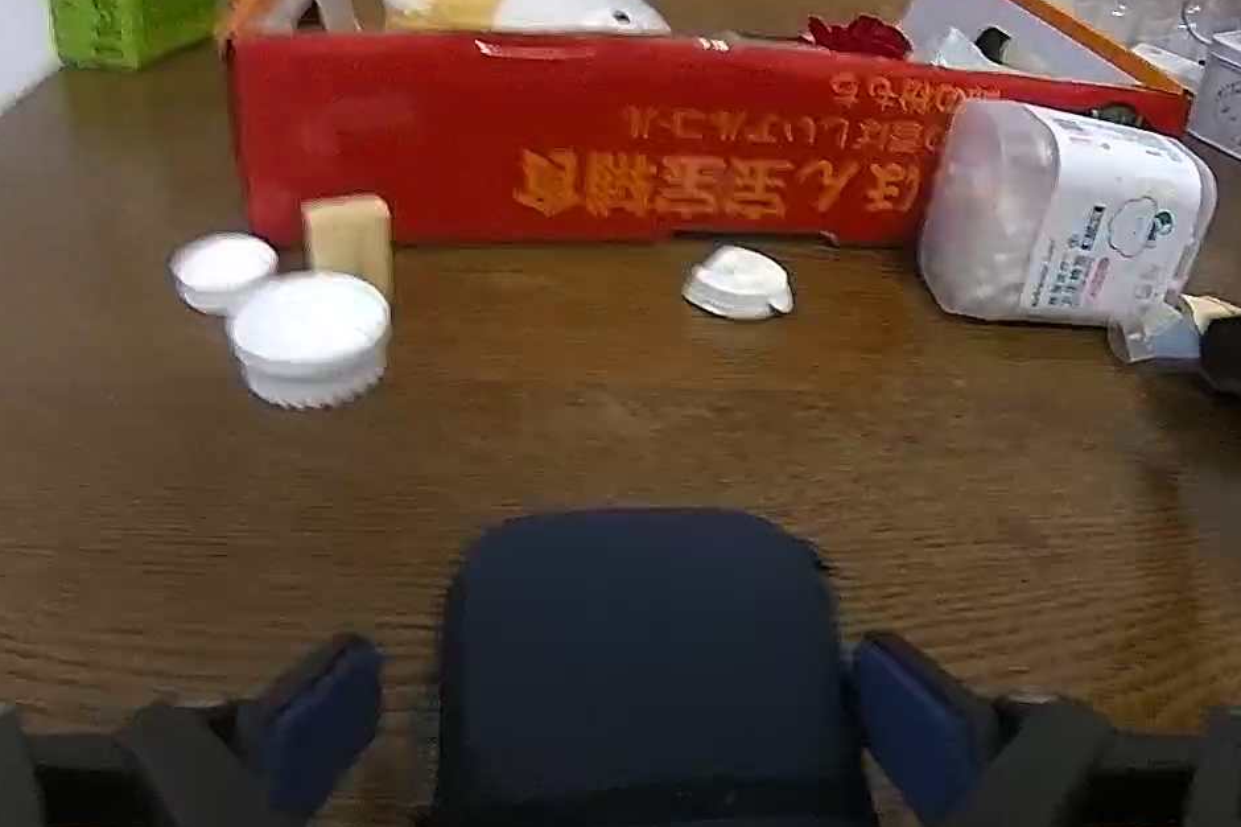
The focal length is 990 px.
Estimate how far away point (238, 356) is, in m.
0.232
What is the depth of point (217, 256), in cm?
27.1
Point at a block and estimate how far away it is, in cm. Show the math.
Pixel: (349, 242)
Edges: (305, 255), (393, 247)
Apparent size = sqrt((393 - 305)**2 + (255 - 247)**2) = 88 px
Real size ~ 2.4 cm
Distance from the camera = focal length * real size / apparent size = 990 * 2.4 / 88 = 27.0 cm
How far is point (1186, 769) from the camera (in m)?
0.076
